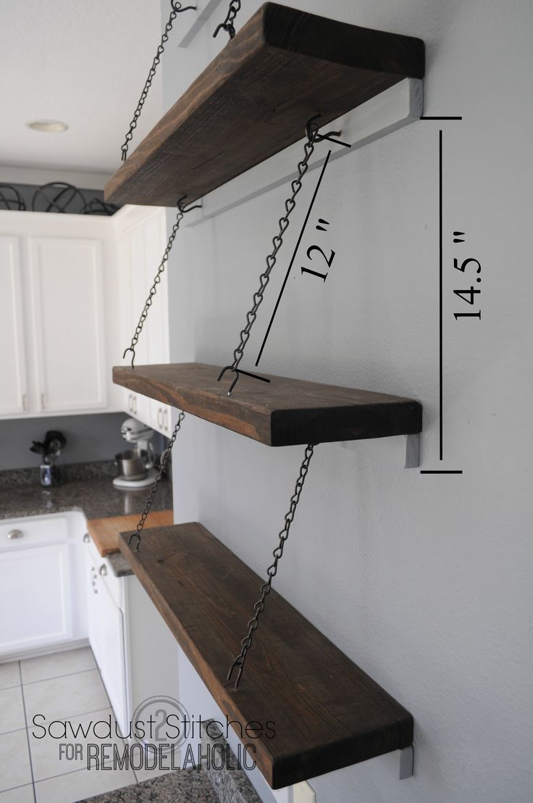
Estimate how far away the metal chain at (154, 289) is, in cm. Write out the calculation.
Edges: (189, 204), (123, 359)
Physical size: about 37.5 cm
Apparent size = sqrt((189 - 123)^2 + (359 - 204)^2) = 168 px
Focal length: about 620 px
Distance from the camera = focal length * physical size / apparent size = 620 * 37.5 / 168 = 138.4 cm
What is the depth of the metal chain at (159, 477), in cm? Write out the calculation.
Edges: (180, 412), (132, 545)
Physical size: about 29.6 cm
Apparent size = sqrt((180 - 132)^2 + (545 - 412)^2) = 141 px
Distance from the camera = focal length * physical size / apparent size = 620 * 29.6 / 141 = 130.2 cm
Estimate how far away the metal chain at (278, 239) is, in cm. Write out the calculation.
Edges: (324, 132), (232, 391)
Physical size: about 36.0 cm
Apparent size = sqrt((324 - 232)^2 + (391 - 132)^2) = 275 px
Distance from the camera = focal length * physical size / apparent size = 620 * 36.0 / 275 = 81.2 cm
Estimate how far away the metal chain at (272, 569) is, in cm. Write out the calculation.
Edges: (312, 445), (232, 685)
Physical size: about 32.6 cm
Apparent size = sqrt((312 - 232)^2 + (685 - 445)^2) = 253 px
Distance from the camera = focal length * physical size / apparent size = 620 * 32.6 / 253 = 79.9 cm
